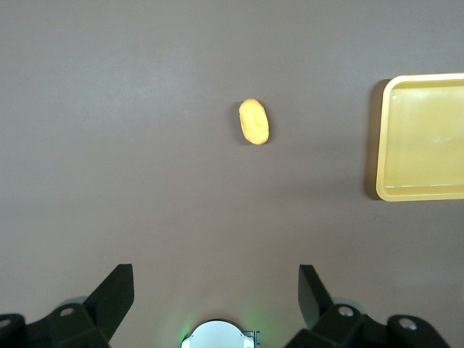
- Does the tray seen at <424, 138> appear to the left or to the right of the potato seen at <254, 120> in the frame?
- Right.
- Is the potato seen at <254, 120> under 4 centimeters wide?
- No.
